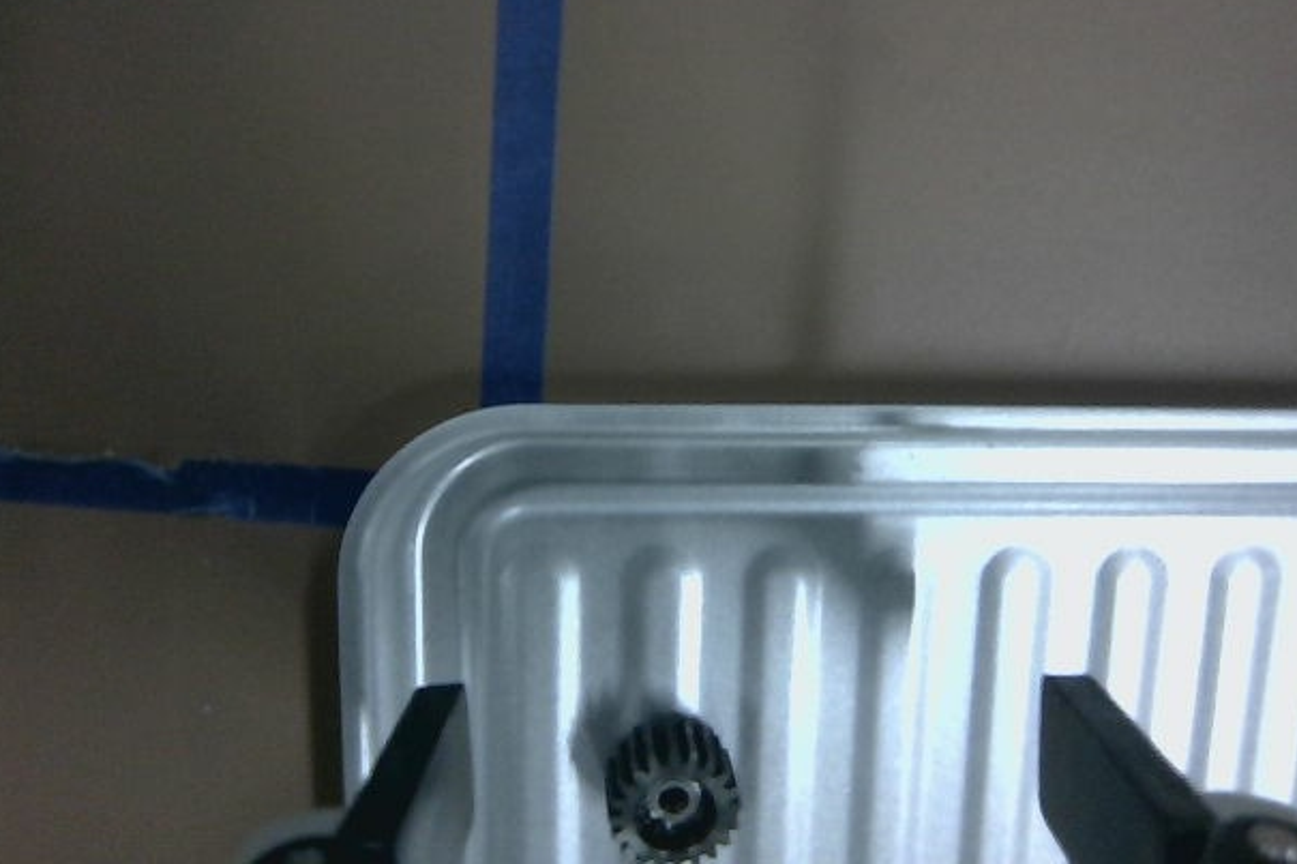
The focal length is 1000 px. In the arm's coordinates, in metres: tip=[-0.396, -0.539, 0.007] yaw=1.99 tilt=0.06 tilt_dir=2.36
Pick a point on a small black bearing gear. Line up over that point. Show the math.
Small black bearing gear: at (667, 777)
Spot straight below the gripper: (741, 682)
Gap right in the image ~ -0.013 m
Gap up in the image ~ -0.010 m
Image right, in the arm's axes = (cos(yaw), sin(yaw)) = (cos(1.99), sin(1.99)) = (-0.407, 0.913)
Image up, in the arm's axes = (-sin(yaw), cos(yaw)) = (-0.913, -0.407)
Move = gap right * image right + gap up * image up = -0.013 * (-0.407, 0.913) + (-0.010) * (-0.913, -0.407) = (0.014, -0.008) m
Goal = tip + move = (-0.396, -0.539) + (0.014, -0.008) = (-0.382, -0.547) m
Distance to move = sqrt(0.014**2 + (-0.008)**2) = 0.016 m
Lined up before the move (within 0.02 m)? 0.016 < 0.02, so yes
